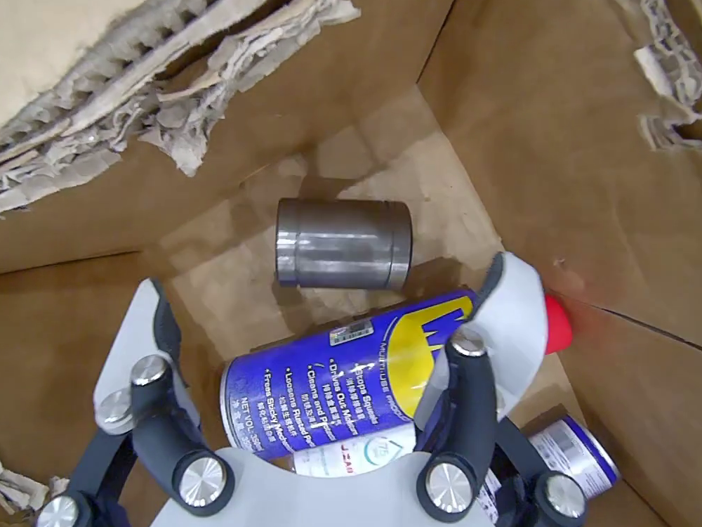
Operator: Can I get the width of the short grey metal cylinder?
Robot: About 4.9 cm.
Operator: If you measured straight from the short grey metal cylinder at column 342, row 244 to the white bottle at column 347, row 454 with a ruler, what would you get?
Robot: About 12.9 cm.
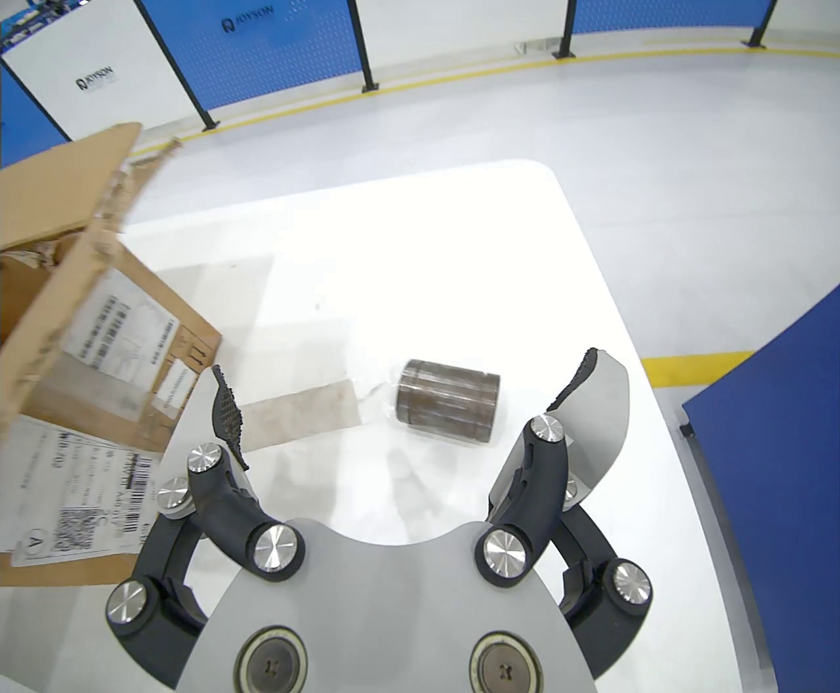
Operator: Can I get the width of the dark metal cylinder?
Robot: About 7.2 cm.
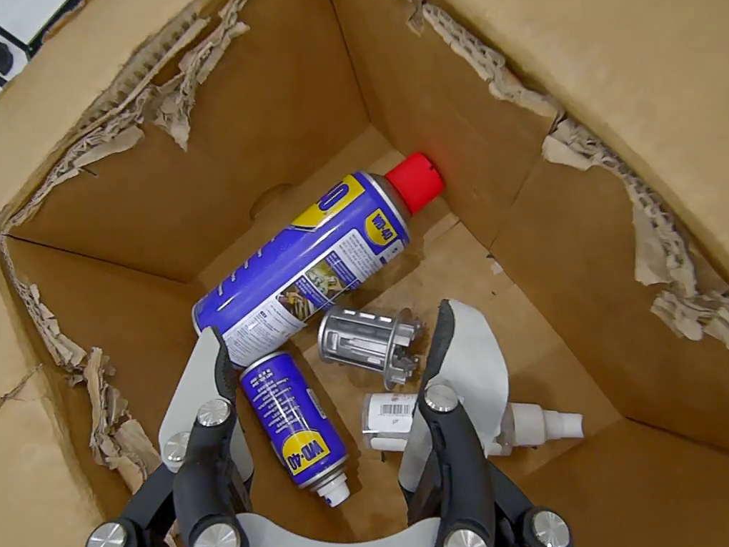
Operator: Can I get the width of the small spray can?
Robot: About 4.2 cm.
